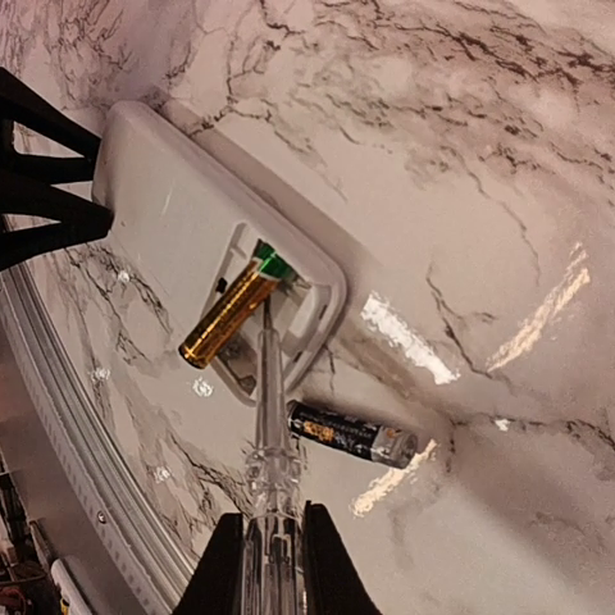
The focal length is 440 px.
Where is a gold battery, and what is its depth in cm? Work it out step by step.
Pixel: (227, 315)
Opposite edges: (189, 364), (277, 255)
Span in the image = √((277 - 189)² + (364 - 255)²) = 140 px
True span ≈ 4.1 cm
Depth = focal length · true span / span in the image = 440 · 4.1 / 140 = 12.9 cm
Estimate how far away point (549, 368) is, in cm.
8.3
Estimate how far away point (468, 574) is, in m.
0.10
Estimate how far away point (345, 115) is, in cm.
11.1
